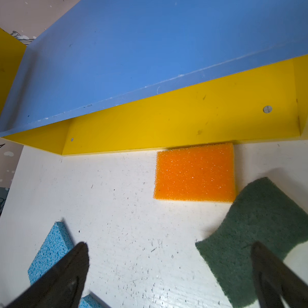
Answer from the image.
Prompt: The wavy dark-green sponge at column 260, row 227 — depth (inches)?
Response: 7.0 inches

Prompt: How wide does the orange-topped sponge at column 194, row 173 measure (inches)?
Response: 2.7 inches

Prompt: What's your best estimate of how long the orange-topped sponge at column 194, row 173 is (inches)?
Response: 4.4 inches

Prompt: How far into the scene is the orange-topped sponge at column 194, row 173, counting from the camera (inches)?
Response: 9.2 inches

